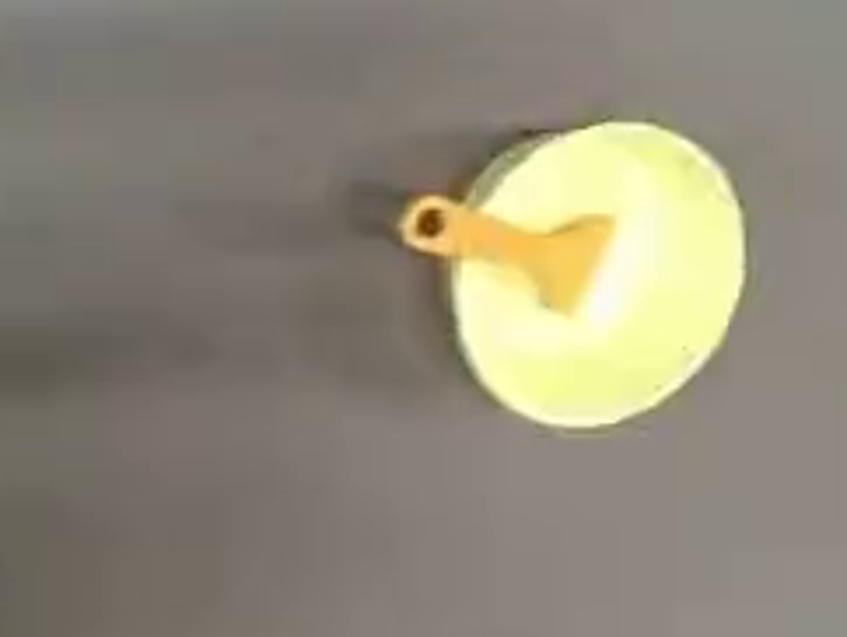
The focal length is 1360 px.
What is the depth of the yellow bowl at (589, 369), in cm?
52.5
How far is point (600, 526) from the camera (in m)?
0.599
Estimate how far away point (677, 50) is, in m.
0.535
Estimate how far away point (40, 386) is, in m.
0.497
